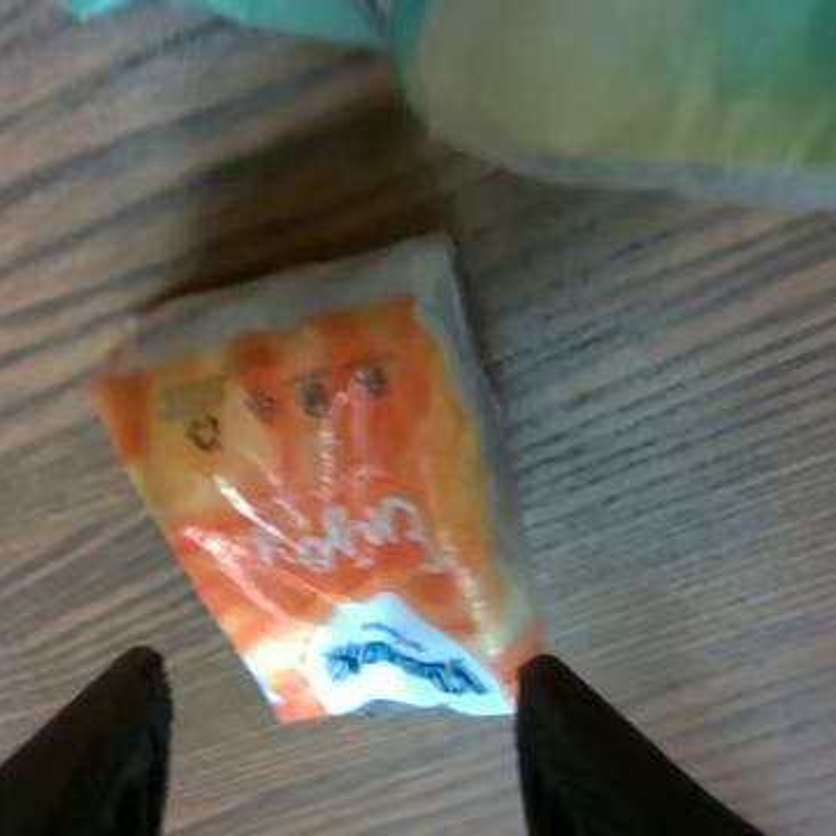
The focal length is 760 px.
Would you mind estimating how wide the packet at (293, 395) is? 5.0 centimeters
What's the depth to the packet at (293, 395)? 9.5 centimeters
